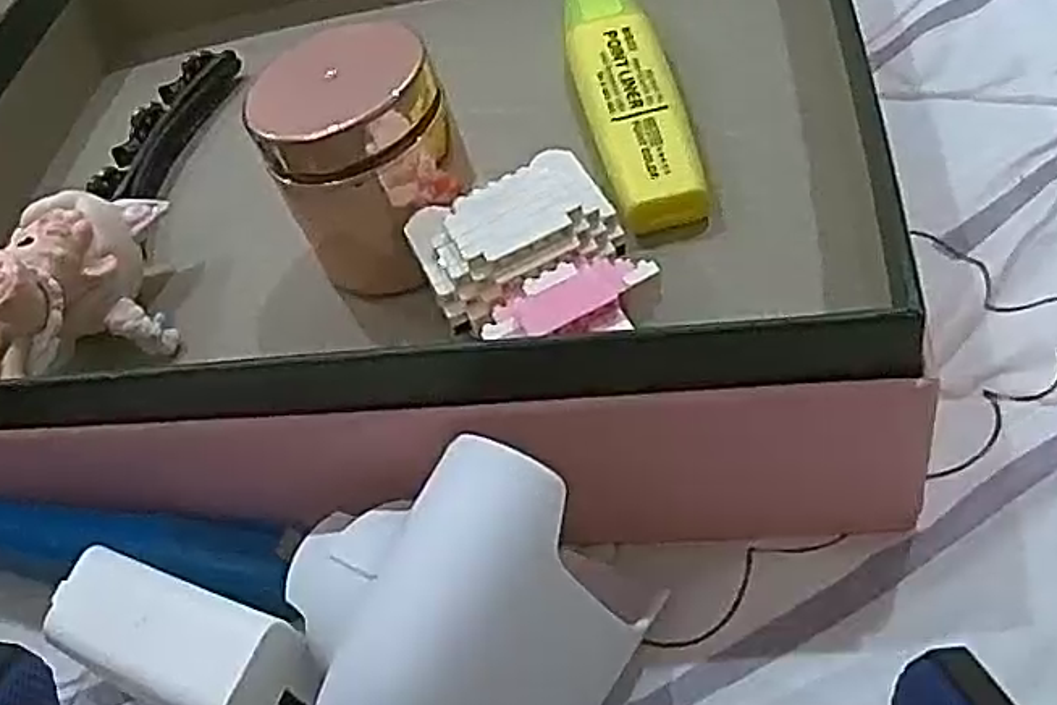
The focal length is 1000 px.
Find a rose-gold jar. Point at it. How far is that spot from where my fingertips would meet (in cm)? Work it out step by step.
Where the fingertips would meet: pixel (476, 649), depth ~ 12.9 cm
Rose-gold jar: pixel (346, 115), depth ~ 21.2 cm
Ahead = object depth - fingertip depth = 21.2 - 12.9 = 8.3 cm
Right of the fingertips ~ -2.8 cm
Down from the fingertips ~ -9.3 cm
Straight-line distance = sqrt(ahead**2 + right**2 + down**2) = sqrt(8.3**2 + (-2.8)**2 + (-9.3)**2) = 12.8 cm
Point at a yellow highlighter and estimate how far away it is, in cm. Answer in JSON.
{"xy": [616, 65], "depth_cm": 25.8}
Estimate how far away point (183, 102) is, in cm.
32.4
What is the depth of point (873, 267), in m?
0.205
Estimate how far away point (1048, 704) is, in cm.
14.4
